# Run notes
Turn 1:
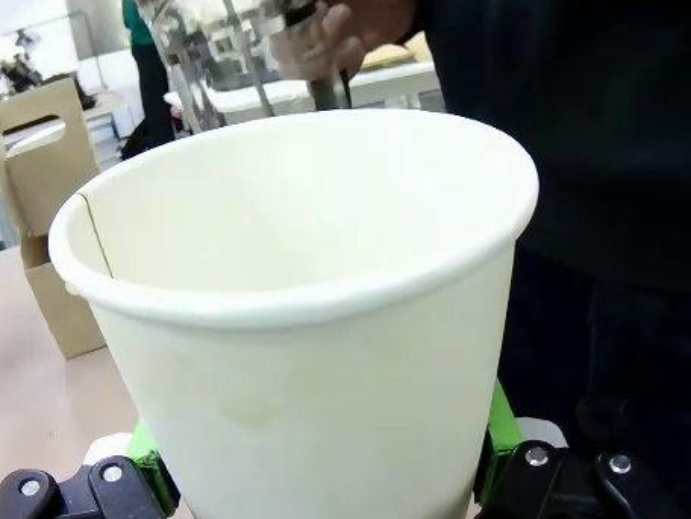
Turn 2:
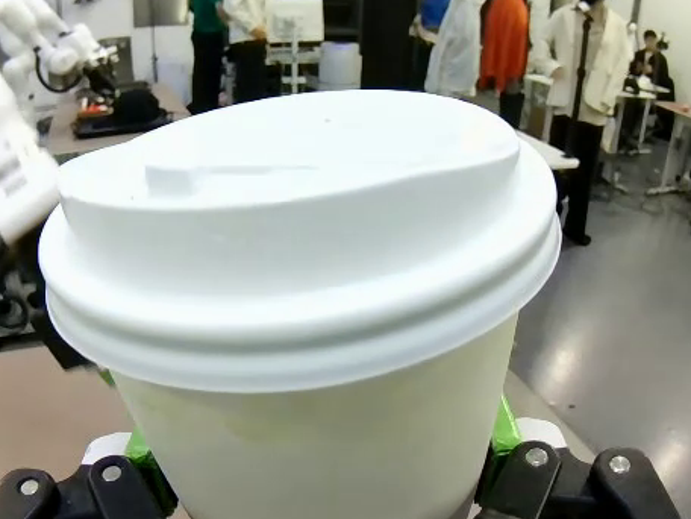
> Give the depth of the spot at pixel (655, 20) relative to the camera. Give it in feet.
19.4 ft
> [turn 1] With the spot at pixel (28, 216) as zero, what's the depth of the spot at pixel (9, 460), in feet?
-0.4 ft
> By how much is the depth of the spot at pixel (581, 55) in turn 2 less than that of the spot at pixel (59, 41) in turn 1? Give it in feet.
8.0 ft
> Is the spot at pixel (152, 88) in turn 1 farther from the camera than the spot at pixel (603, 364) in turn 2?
yes
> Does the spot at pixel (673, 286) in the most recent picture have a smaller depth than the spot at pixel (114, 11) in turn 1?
yes
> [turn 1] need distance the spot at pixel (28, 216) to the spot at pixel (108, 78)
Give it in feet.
19.3 ft
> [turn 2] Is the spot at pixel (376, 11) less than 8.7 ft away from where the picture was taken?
no
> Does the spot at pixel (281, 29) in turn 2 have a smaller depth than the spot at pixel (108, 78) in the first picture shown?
yes
